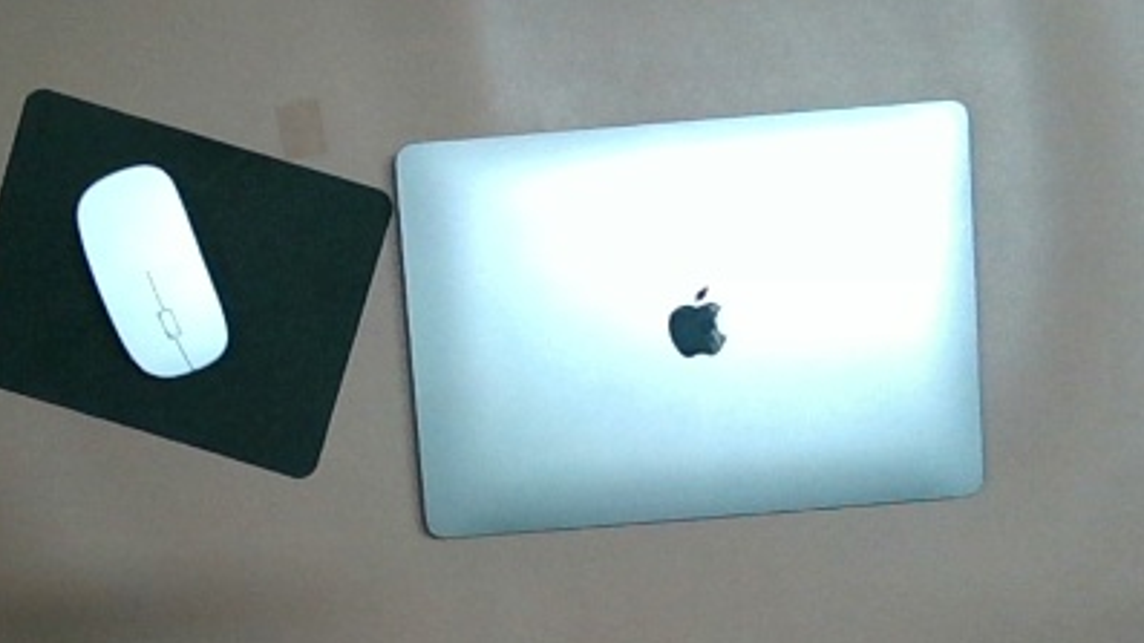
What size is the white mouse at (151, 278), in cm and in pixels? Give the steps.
Real size: about 11.2 cm
Edges: (113, 173), (187, 373)
Size in pixels = sqrt((187 - 113)^2 + (373 - 173)^2) = 213 px
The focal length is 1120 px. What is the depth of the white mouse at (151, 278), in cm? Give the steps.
Depth = focal length * real size / size in pixels = 1120 * 11.2 / 213 = 58.9 cm
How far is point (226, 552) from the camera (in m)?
0.619
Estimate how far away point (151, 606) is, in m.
0.623
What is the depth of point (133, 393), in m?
0.612
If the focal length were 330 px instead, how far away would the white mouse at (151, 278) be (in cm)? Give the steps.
Depth = focal length * real size / size in pixels = 330 * 11.2 / 213 = 17.4 cm
